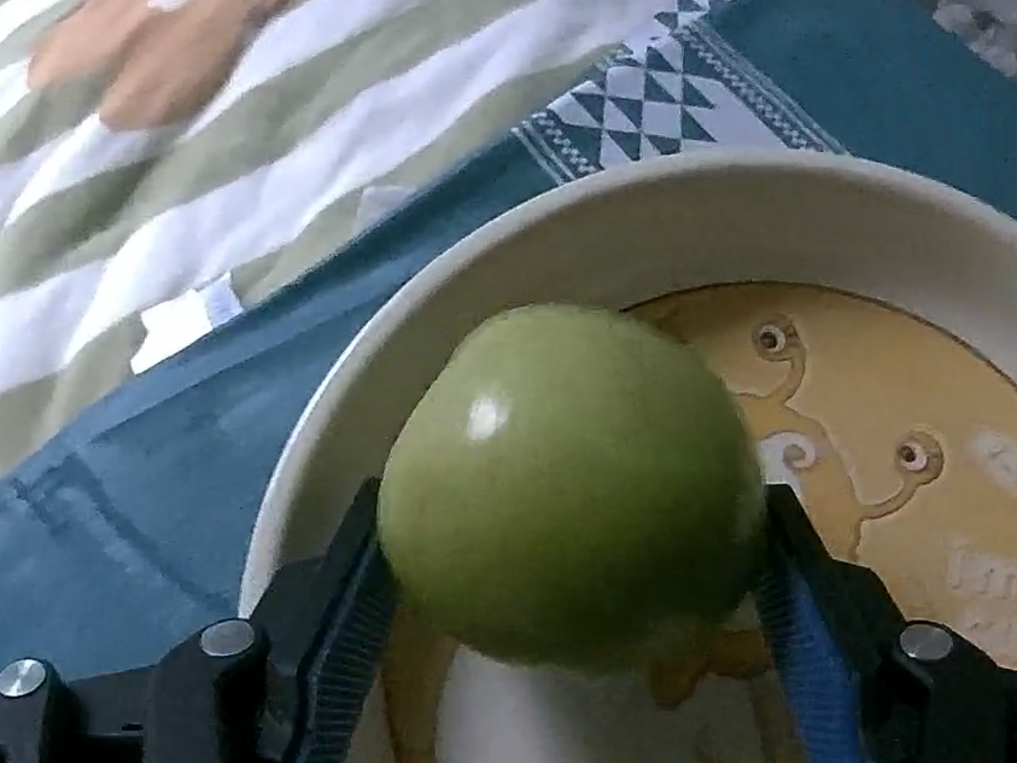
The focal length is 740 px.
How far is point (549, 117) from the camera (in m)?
0.198
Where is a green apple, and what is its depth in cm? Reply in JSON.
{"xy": [568, 502], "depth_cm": 7.3}
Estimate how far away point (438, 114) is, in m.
0.445
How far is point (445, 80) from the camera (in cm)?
45.8
